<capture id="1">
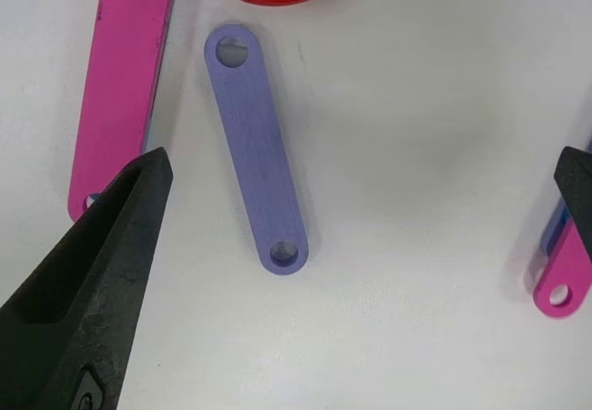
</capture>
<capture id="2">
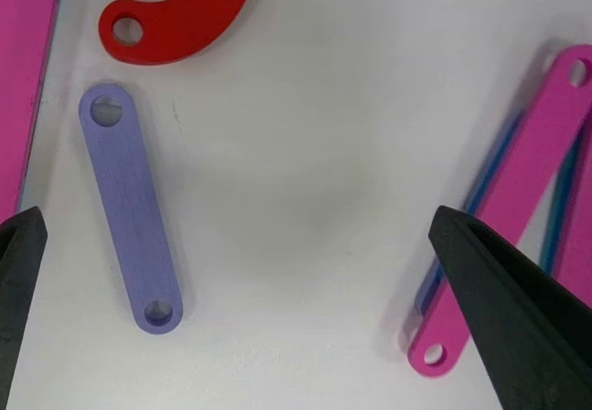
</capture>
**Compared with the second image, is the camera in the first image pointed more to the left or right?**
left

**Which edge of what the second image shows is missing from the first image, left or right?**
right

